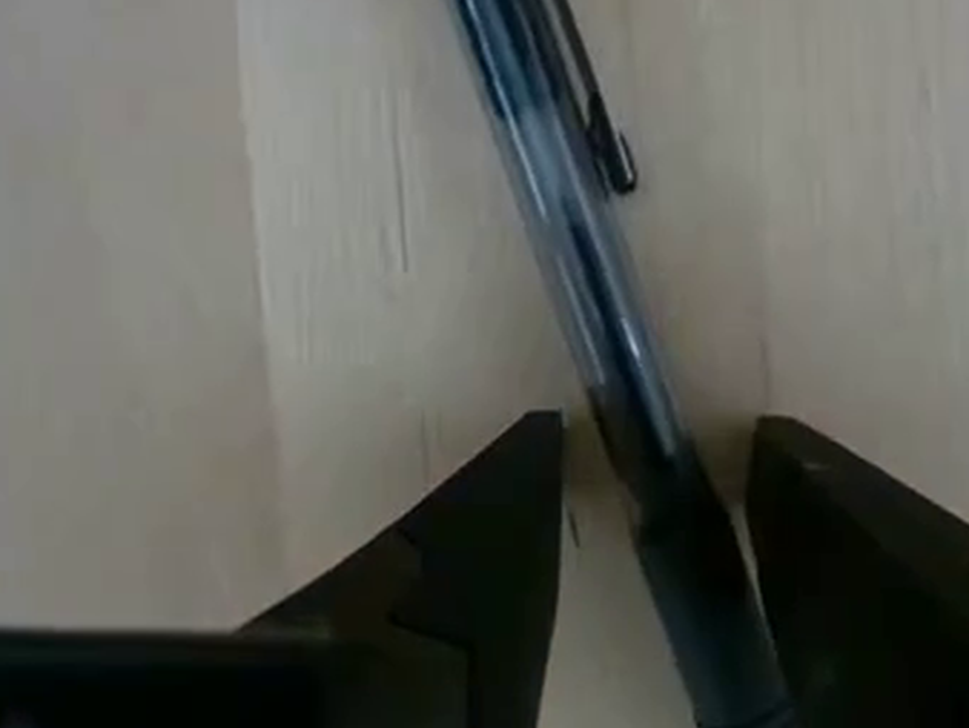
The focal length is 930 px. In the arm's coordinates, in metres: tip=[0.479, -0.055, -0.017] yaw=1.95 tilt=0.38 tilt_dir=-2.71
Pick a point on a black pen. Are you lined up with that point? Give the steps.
Black pen: pixel (554, 256)
Spot straight below the gripper: (653, 456)
Error right in the picture ≈ -0.011 m
Error up in the picture ≈ 0.023 m
Picture right, in the arm's axes = (cos(yaw), sin(yaw)) = (cos(1.95), sin(1.95)) = (-0.370, 0.929)
Picture up, in the arm's axes = (-sin(yaw), cos(yaw)) = (-0.929, -0.370)
Move = error right * picture right + error up * picture up = -0.011 * (-0.370, 0.929) + 0.023 * (-0.929, -0.370) = (-0.017, -0.019) m
New position = tip + move = (0.479, -0.055) + (-0.017, -0.019) = (0.462, -0.074) m
Length of the move = sqrt((-0.017)^2 + (-0.019)^2) = 0.025 m
Lined up (within 0.02 m)? 0.025 >= 0.02, so no
